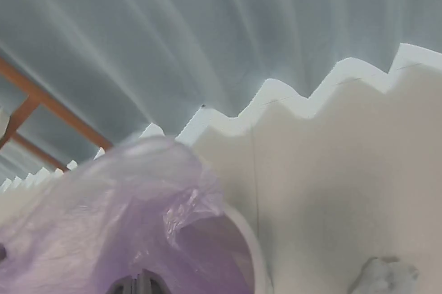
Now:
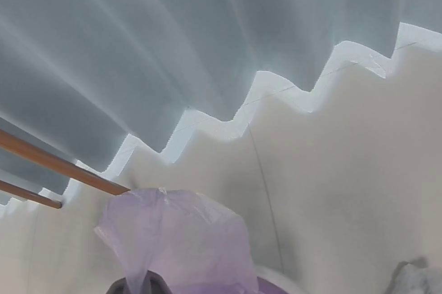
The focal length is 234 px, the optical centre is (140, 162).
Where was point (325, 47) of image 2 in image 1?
[324, 60]
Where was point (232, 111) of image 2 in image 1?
[237, 110]
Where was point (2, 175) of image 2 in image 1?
[37, 141]
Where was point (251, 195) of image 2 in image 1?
[242, 182]
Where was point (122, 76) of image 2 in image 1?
[147, 69]
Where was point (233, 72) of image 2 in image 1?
[240, 76]
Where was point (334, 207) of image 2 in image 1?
[314, 201]
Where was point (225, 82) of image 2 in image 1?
[232, 84]
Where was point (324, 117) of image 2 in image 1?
[319, 124]
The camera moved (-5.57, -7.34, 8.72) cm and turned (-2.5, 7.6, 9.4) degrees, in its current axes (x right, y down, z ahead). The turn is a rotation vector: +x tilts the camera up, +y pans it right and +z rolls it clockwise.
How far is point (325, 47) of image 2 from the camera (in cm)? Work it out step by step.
Same point in image 1: (324, 60)
Lens distortion: too large to triangulate
Depth ≈ 36.2 cm
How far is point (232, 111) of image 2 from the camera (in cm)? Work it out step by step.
Same point in image 1: (237, 110)
Lens distortion: too large to triangulate
Depth ≈ 48.5 cm
